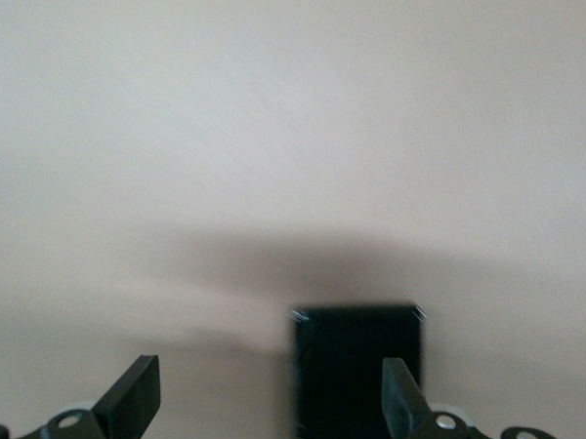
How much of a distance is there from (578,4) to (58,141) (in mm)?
275

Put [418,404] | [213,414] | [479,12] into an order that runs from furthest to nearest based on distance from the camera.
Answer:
[213,414] > [479,12] > [418,404]

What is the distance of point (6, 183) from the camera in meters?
0.199

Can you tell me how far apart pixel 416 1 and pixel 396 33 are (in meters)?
0.019

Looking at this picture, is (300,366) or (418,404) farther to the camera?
(300,366)

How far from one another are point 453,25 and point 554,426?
0.227 m

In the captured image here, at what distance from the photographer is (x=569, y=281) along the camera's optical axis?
20.3 cm

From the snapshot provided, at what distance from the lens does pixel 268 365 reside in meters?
0.208

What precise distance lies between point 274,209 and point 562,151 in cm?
15.4

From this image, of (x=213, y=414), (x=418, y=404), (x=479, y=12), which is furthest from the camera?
(x=213, y=414)

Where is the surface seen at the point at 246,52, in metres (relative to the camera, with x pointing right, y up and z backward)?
(-0.024, 0.085, -0.193)

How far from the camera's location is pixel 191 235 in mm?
202

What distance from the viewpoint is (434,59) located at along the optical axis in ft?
0.632

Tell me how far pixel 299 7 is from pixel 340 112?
0.185ft

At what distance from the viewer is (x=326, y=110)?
7.71 inches

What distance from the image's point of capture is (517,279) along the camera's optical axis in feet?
0.666

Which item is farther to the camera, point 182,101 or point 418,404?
point 182,101

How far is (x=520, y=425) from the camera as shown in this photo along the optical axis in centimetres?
21.1

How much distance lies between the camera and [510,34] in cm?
19.1

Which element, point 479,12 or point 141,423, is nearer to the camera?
point 141,423

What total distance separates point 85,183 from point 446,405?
0.232 m

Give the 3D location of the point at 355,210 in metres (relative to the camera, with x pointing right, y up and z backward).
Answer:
(0.033, 0.005, -0.200)

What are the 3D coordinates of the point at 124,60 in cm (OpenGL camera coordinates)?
(-8.6, 8.1, -19.4)
